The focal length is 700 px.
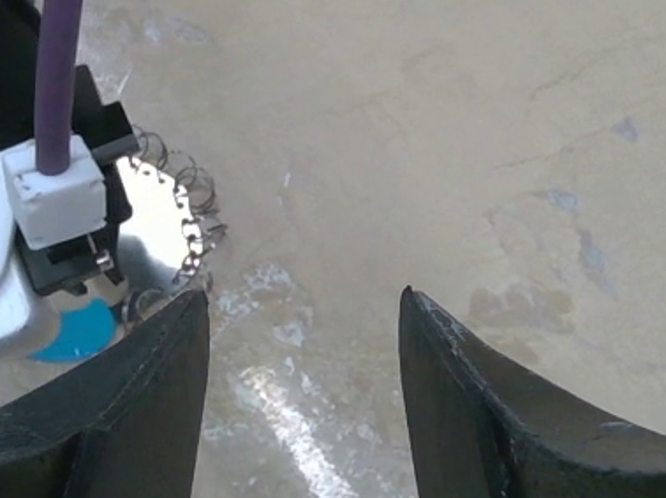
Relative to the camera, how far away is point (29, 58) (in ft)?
0.707

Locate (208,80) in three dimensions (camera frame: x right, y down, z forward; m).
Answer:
(-0.074, -0.101, 0.409)

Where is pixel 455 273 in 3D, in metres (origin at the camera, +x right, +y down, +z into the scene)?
(0.067, 0.013, 0.386)

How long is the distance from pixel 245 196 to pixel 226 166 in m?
0.022

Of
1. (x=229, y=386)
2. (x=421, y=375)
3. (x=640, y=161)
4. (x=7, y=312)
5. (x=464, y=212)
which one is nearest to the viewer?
(x=421, y=375)

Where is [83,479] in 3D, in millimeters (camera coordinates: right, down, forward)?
(-24, 23, 67)

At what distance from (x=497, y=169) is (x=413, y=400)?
301mm

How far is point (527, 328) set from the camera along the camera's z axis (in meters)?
0.380

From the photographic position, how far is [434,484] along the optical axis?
4.38 inches

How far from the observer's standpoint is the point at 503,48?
1.456 feet

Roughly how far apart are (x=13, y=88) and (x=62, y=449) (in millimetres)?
180

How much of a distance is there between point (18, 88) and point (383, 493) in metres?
0.246

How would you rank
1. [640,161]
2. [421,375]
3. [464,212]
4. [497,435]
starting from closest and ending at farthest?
[497,435] → [421,375] → [464,212] → [640,161]

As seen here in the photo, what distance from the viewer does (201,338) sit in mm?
138

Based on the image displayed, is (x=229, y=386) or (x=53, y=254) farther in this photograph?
(x=229, y=386)

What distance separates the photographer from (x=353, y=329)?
1.206ft

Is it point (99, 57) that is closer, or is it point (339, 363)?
point (339, 363)

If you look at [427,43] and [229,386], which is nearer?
[229,386]

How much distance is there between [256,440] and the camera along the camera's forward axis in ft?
1.122

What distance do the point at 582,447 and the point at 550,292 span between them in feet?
1.088

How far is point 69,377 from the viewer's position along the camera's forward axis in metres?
0.094

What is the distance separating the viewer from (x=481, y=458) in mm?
81

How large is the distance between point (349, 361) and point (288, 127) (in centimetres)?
14.1
